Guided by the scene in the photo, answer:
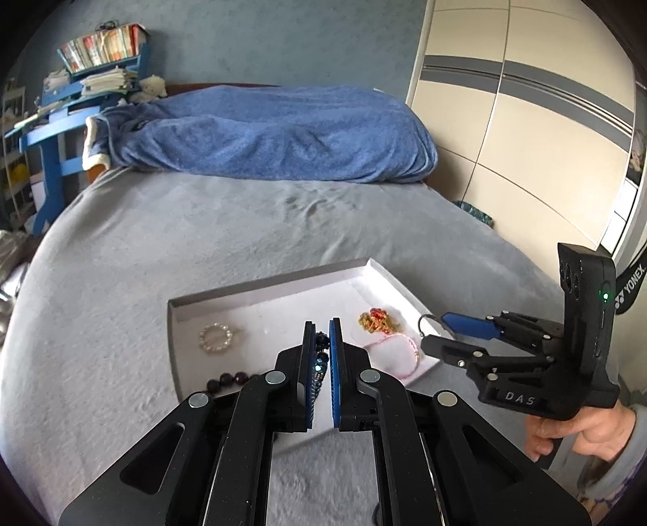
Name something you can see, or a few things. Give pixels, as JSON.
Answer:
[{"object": "wardrobe", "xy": [526, 142]}]

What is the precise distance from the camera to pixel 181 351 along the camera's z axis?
0.221 meters

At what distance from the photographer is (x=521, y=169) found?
939 mm

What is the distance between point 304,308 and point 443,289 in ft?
0.847

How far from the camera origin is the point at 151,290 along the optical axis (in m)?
0.283

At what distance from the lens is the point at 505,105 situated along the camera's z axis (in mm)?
904

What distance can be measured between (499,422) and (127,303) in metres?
0.496

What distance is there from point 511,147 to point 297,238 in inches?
52.80

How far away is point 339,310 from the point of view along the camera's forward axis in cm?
32.4

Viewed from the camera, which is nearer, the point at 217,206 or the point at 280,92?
the point at 217,206

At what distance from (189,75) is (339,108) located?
3.220 feet

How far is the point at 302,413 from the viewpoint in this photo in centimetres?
6.7

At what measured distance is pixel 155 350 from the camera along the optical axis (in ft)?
0.712

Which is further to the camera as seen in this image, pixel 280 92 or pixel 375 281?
pixel 280 92

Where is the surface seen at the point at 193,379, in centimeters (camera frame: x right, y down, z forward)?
(-12.9, 11.0, 20.4)

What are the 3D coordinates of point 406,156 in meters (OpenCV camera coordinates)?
(0.315, -0.421, 0.843)

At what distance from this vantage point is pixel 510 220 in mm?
1072

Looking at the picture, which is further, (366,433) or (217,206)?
(217,206)
